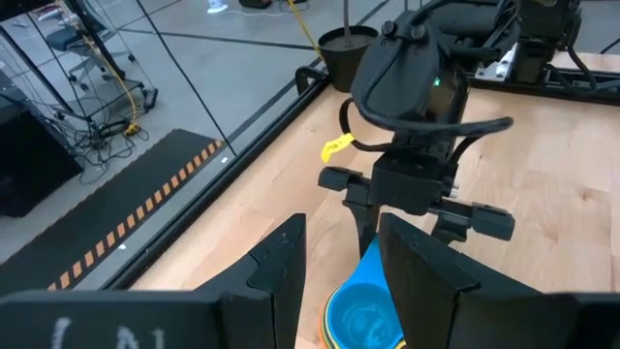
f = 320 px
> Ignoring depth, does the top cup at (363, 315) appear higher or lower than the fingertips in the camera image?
lower
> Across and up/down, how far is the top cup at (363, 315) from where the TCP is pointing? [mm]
37 millimetres right and 165 millimetres down
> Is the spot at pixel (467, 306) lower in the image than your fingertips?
yes
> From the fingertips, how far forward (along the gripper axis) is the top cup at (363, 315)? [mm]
133 millimetres
